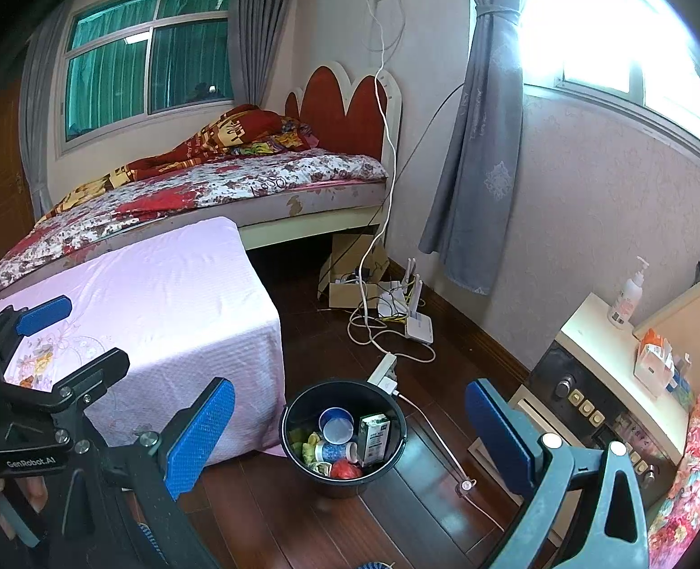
If I'm looking through this camera, how far away is the spot at <380, 497>?
A) 21.2 inches
B) 10.3 inches
Answer:
A) 21.2 inches
I need to know: is the spot at <552, 373> over 7 inches from the camera?
A) Yes
B) No
Answer:
A) Yes
Tell me how far into the scene the spot at <270, 460> sits, measured from the camera.
A) 7.4 inches
B) 23.7 inches
C) 13.2 inches
Answer:
B) 23.7 inches
Compute the depth of the spot at <252, 430> in camera coordinates.
A) 95.9 inches
B) 10.2 inches
C) 21.6 inches
D) 45.5 inches
Answer:
C) 21.6 inches
Is the spot at <543, 270> or the spot at <272, 99> the nearer one?
A) the spot at <543, 270>
B) the spot at <272, 99>
Answer:
A) the spot at <543, 270>
If I'm looking through this camera, how far away is the spot at <472, 227>?
A) 28.2 inches
B) 50.6 inches
C) 15.8 inches
D) 90.5 inches
Answer:
A) 28.2 inches
